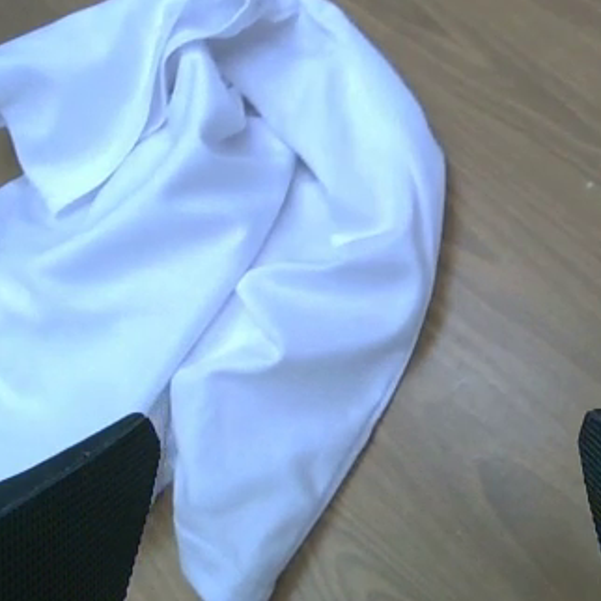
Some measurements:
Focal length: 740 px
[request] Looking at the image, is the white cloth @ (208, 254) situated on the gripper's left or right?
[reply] Left.
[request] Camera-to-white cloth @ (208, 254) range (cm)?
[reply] Approximately 31.1 cm.
